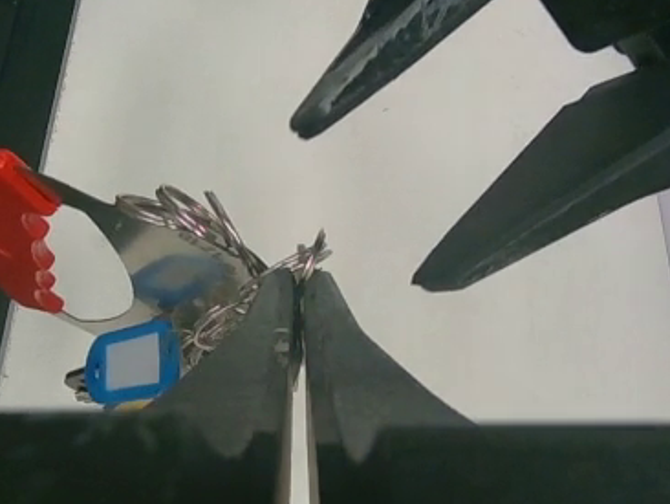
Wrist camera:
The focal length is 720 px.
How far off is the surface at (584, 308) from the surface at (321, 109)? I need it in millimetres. 642
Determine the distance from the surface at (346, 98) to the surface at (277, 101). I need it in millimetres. 428
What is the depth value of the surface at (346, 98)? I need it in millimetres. 131
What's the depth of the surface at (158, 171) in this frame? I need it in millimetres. 472
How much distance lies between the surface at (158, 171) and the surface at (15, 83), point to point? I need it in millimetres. 104
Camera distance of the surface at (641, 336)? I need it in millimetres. 765
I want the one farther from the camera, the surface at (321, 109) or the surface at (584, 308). surface at (584, 308)
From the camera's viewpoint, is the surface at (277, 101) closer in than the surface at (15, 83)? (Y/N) N
